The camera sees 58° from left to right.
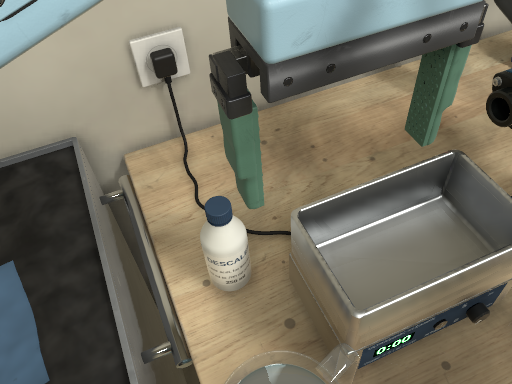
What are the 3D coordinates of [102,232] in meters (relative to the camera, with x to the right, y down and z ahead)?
(-0.221, 0.058, 0.670)

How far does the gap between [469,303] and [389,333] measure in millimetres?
118

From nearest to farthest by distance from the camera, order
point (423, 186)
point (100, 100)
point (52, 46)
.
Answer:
1. point (423, 186)
2. point (52, 46)
3. point (100, 100)

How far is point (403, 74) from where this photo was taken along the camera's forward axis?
3.133ft

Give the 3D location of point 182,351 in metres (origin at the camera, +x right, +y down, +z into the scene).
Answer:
(-0.095, 0.207, 0.604)

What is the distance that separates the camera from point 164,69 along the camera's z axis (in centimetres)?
72.6

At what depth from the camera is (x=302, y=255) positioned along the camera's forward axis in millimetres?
541

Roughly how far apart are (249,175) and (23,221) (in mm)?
548

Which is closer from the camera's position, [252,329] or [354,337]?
[354,337]

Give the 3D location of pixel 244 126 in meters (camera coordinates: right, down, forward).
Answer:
(-0.006, -0.032, 0.225)

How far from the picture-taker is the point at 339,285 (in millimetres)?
470

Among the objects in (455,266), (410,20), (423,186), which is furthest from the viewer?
(423,186)

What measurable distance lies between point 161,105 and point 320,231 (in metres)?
0.39

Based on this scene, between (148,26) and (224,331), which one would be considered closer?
(224,331)

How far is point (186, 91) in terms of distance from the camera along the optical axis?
81.1 centimetres

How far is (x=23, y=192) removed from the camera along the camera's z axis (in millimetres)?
719

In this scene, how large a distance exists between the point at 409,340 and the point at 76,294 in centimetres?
41.9

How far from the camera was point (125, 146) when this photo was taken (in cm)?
84.0

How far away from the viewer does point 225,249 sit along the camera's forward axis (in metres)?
0.57

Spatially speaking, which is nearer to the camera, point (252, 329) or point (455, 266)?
point (455, 266)

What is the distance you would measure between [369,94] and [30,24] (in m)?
0.87

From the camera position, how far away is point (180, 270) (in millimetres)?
680

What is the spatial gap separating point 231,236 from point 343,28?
0.41 metres
